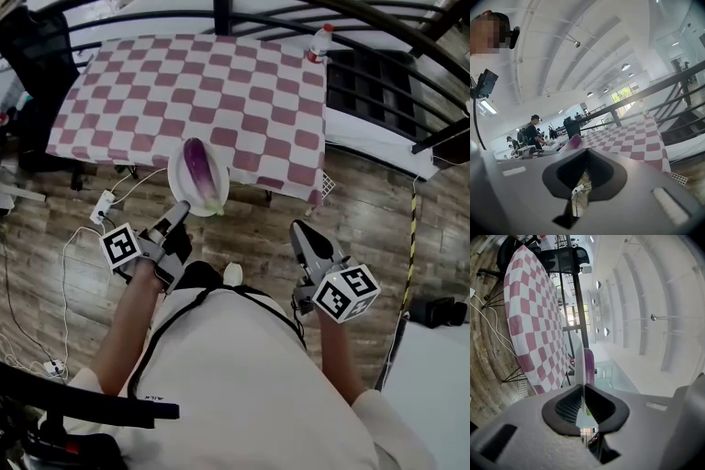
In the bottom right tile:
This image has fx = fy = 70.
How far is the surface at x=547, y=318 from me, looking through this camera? Approximately 45.0 cm.
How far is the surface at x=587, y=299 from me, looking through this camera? Approximately 530.6 cm.
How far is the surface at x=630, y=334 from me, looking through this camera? Approximately 380.1 cm.
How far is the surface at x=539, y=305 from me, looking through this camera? Approximately 34.0 cm.
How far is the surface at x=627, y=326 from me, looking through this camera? Approximately 388.8 cm.
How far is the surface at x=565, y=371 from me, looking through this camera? Approximately 73.2 cm.
